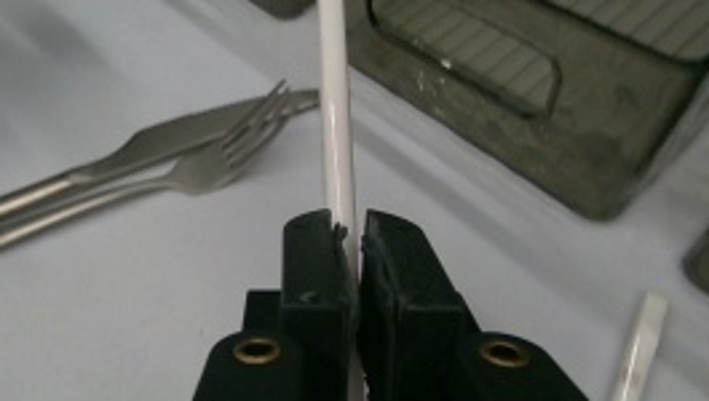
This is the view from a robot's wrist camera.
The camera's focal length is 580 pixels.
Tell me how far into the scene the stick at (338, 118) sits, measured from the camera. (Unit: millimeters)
107 millimeters
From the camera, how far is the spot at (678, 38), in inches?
11.0 inches
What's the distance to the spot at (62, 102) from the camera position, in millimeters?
273 millimeters
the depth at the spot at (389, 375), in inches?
3.0 inches
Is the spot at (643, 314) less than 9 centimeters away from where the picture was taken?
nope
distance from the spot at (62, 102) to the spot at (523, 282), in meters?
0.225 meters
